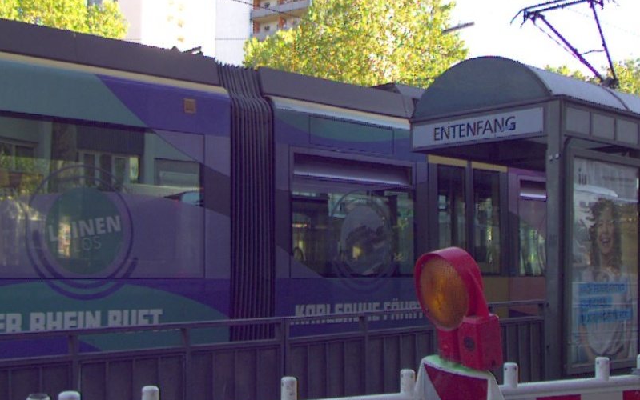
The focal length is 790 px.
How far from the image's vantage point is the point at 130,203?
21.8 feet

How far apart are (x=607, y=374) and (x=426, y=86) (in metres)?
3.10

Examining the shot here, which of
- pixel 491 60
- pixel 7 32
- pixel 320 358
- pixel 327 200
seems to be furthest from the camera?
pixel 327 200

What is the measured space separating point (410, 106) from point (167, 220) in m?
2.77

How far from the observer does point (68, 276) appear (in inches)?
246

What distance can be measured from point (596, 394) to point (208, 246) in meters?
3.73

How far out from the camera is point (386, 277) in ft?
28.5

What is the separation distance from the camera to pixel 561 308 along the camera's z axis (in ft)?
22.8

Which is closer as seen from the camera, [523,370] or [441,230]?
[523,370]

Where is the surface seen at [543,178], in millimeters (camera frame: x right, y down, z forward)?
(1871, -170, 7000)

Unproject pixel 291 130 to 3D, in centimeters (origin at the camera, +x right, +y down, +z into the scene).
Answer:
(-29, -66, 790)

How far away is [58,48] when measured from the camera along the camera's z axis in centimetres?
649

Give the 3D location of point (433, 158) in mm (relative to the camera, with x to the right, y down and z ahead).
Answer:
(1297, -458, 9465)

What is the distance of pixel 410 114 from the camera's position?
8.05 meters

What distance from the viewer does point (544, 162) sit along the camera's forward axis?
7045 millimetres

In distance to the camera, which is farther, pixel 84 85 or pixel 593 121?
pixel 593 121

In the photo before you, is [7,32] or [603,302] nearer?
[7,32]

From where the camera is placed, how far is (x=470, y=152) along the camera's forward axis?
8934 mm

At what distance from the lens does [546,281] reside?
6943 mm

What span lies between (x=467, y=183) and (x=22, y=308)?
5879 millimetres

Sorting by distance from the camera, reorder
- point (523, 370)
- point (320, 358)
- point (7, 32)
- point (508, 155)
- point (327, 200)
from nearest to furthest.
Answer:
1. point (320, 358)
2. point (7, 32)
3. point (523, 370)
4. point (327, 200)
5. point (508, 155)

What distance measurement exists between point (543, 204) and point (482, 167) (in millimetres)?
3021

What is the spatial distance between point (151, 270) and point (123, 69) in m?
1.69
